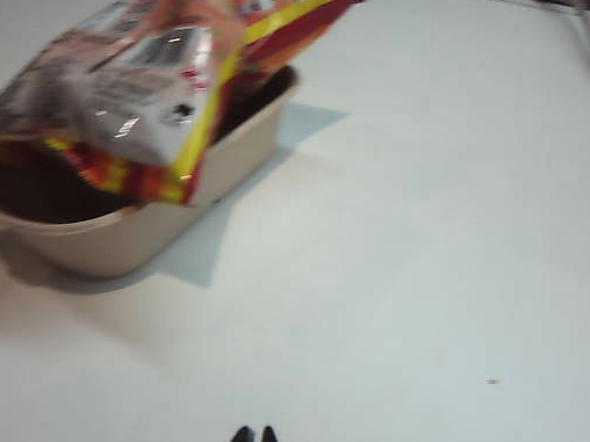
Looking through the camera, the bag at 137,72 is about 0.227 m away.
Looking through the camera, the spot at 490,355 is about 0.218 m away.
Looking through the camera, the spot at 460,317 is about 0.233 m away.
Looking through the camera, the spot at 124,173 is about 0.220 m away.
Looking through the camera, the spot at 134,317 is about 0.247 m away.
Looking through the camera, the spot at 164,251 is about 0.279 m away.
